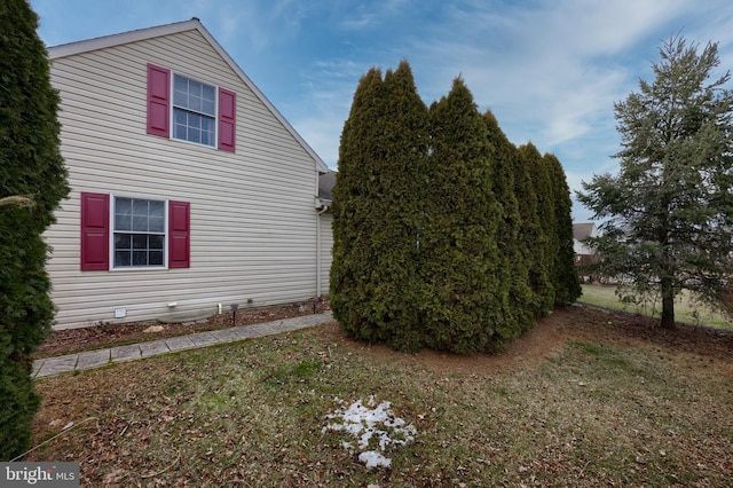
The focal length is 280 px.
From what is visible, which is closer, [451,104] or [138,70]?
[451,104]

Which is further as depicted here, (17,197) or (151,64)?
(151,64)

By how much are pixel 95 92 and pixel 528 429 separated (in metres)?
8.34

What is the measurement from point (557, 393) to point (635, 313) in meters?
6.01

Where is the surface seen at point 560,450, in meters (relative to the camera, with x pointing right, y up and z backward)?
(1.65, -1.76, -2.41)

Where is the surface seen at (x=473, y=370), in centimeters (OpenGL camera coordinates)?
(145, -172, -384)

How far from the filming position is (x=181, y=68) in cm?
612

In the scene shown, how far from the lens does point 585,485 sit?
207cm

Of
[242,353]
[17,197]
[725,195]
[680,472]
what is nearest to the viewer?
[17,197]

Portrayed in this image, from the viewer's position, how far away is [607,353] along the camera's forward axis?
472 cm

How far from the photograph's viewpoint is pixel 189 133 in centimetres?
622

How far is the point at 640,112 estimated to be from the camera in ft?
20.0

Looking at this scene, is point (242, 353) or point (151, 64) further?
point (151, 64)

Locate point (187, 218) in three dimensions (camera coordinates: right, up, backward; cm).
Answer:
(-387, 56, -611)

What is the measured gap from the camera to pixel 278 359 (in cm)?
387

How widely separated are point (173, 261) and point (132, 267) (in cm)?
67

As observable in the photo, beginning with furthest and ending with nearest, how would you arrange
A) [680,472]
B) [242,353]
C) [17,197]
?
[242,353]
[680,472]
[17,197]

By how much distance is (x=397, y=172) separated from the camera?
420cm

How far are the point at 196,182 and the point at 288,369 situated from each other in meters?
4.86

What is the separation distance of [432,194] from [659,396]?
12.1 ft

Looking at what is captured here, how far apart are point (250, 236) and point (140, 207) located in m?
2.23

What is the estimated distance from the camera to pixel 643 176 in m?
6.04

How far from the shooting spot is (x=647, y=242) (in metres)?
5.69
